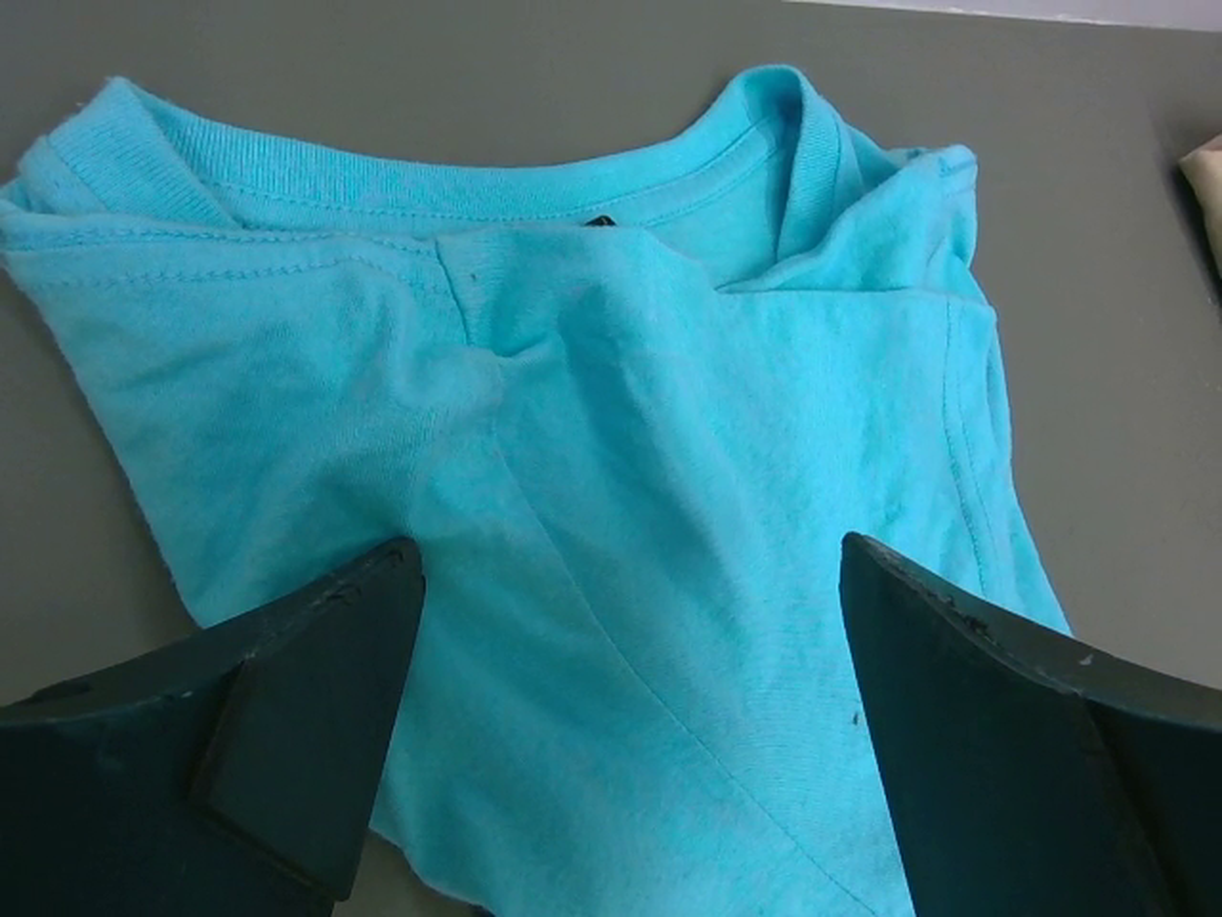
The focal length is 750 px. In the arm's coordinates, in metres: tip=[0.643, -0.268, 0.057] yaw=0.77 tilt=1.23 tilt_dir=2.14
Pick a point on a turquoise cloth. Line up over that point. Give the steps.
Turquoise cloth: pixel (631, 428)
Spot straight below the gripper: (594, 565)
Error right in the image: about 0.005 m
Error up in the image: about 0.030 m
Image right, in the arm's axes = (cos(yaw), sin(yaw)) = (cos(0.77), sin(0.77)) = (0.718, 0.696)
Image up, in the arm's axes = (-sin(yaw), cos(yaw)) = (-0.696, 0.718)
Move = error right * image right + error up * image up = 0.005 * (0.718, 0.696) + 0.030 * (-0.696, 0.718) = (-0.017, 0.025) m
Target = tip + move = (0.643, -0.268) + (-0.017, 0.025) = (0.626, -0.243) m
Length of the move = sqrt((-0.017)^2 + 0.025^2) = 0.030 m
Lined up before the move (within 0.02 m)? 0.030 >= 0.02, so no
